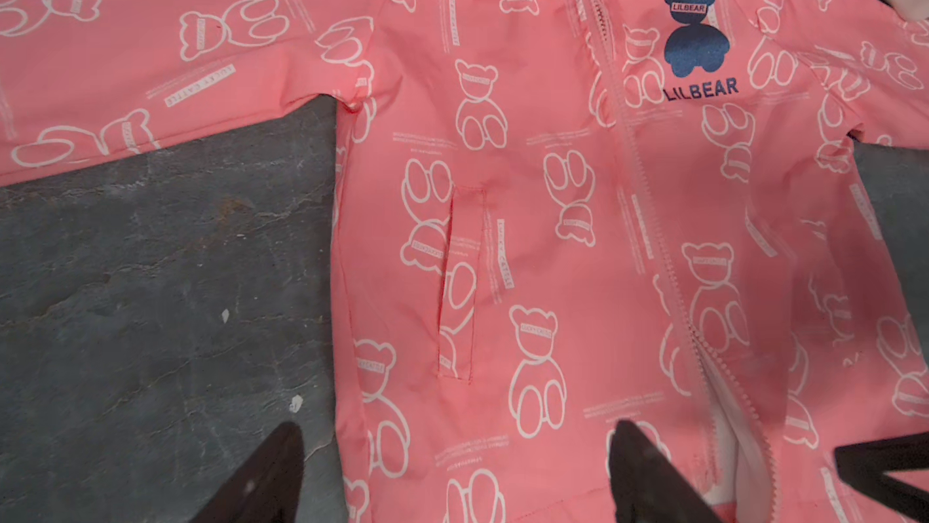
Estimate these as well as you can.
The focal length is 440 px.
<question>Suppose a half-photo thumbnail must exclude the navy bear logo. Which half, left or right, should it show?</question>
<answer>Left</answer>
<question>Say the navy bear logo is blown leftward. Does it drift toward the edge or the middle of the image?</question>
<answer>The middle</answer>
